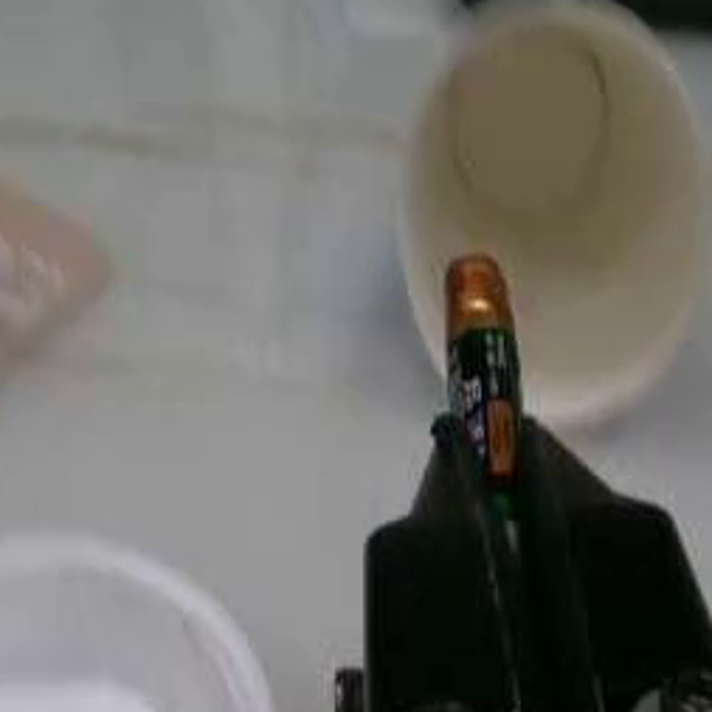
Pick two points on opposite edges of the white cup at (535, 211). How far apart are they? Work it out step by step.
Physical size ~ 8.7 cm
Edges: (401, 211), (704, 211)
Size in pixels = 704 - 401 = 303 px
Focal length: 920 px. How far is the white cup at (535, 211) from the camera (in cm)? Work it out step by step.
Depth = focal length * physical size / size in pixels = 920 * 8.7 / 303 = 26.4 cm
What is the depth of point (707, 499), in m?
0.278
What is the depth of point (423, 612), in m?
0.108
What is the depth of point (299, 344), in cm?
31.3
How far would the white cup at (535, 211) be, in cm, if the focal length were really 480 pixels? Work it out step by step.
Depth = focal length * physical size / size in pixels = 480 * 8.7 / 303 = 13.8 cm
